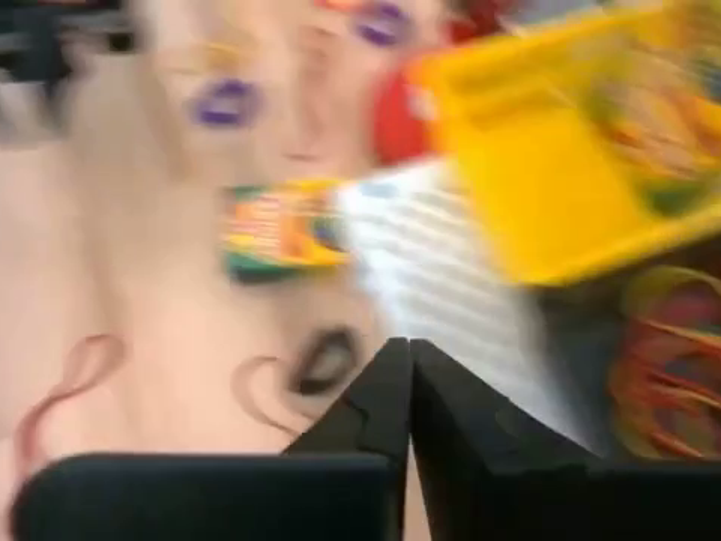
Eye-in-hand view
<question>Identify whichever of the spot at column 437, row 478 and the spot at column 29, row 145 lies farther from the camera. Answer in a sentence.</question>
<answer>In this photo, of the spot at column 437, row 478 and the spot at column 29, row 145, the more distant one is the spot at column 29, row 145.</answer>
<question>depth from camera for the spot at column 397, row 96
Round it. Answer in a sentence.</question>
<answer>The camera is separated from the spot at column 397, row 96 by 16 inches.</answer>
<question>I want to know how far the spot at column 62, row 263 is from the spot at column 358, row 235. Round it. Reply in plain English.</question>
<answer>Straight-line distance, the spot at column 62, row 263 to the spot at column 358, row 235: 11 inches.</answer>
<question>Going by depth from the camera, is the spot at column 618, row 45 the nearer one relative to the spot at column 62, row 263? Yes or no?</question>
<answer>Yes</answer>
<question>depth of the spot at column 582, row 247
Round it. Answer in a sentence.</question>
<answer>From the lens, the spot at column 582, row 247 is about 10 inches away.</answer>
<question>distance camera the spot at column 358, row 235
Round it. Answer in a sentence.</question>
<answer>Measured from the camera, the spot at column 358, row 235 is 10 inches away.</answer>
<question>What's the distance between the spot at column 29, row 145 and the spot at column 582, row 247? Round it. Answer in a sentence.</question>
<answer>distance from the spot at column 29, row 145 to the spot at column 582, row 247 is roughly 18 inches</answer>
